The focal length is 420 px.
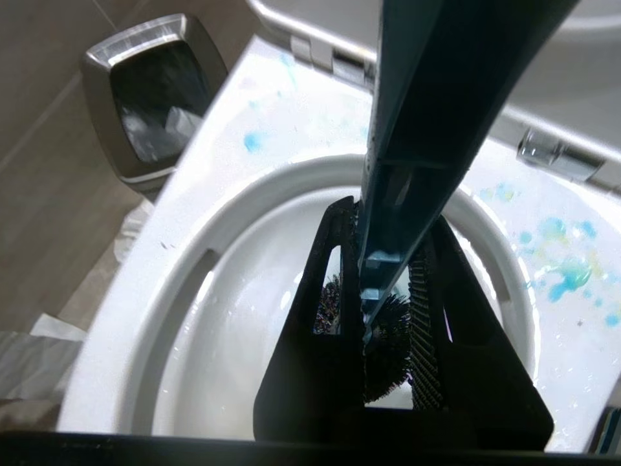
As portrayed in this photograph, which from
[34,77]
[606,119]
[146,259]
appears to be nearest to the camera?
[606,119]

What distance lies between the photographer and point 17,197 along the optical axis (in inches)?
24.49

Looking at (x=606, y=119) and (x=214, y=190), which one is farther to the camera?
(x=214, y=190)

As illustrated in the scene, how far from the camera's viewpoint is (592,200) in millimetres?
316

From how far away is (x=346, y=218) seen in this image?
109 millimetres

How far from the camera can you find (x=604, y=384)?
0.287m

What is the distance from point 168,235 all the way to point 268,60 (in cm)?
18.3

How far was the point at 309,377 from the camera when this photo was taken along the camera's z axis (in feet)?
0.246

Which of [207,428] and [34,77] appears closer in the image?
[207,428]

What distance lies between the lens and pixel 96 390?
32.7 cm

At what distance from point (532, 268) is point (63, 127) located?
64.5 centimetres

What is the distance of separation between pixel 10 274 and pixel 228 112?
1.701ft

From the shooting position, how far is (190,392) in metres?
0.405

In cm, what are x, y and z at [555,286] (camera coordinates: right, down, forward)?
(19.2, 4.2, 30.7)

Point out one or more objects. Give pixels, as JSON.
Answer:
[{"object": "handle", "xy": [429, 96]}]

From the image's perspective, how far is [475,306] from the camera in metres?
0.083

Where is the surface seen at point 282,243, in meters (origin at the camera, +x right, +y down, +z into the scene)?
(-0.027, 0.011, 0.443)

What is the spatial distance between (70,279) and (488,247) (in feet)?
2.433
